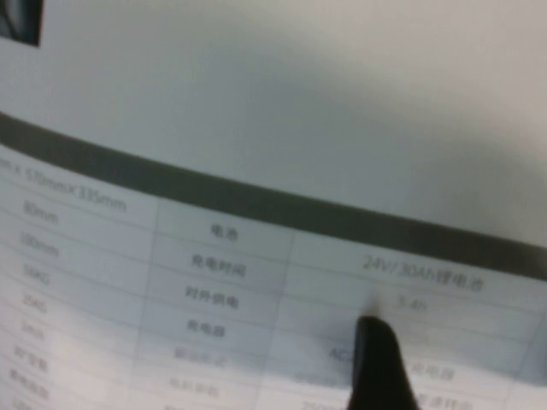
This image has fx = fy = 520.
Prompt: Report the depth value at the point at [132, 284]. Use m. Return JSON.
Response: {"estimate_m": 0.124}

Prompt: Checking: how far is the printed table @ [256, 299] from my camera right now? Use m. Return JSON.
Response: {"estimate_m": 0.121}

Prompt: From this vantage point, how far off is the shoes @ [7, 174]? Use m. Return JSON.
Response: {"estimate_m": null}

